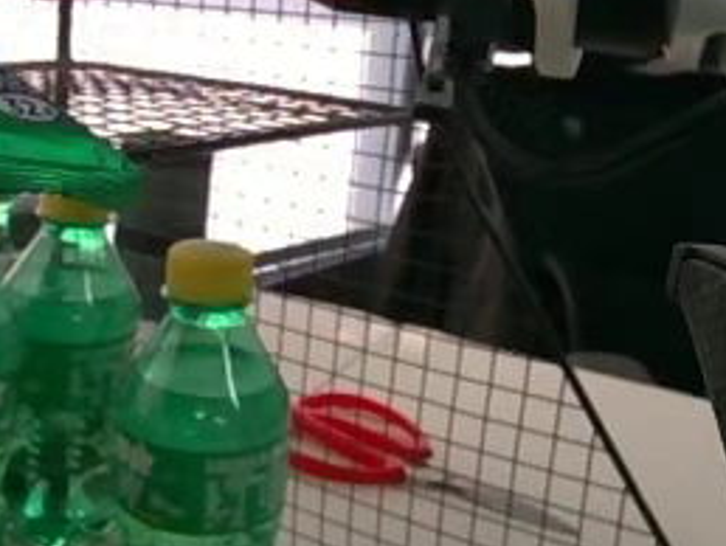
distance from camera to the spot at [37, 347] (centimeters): 41.7
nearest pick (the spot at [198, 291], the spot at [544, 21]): spot at [544, 21]
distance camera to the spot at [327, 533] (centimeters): 51.2
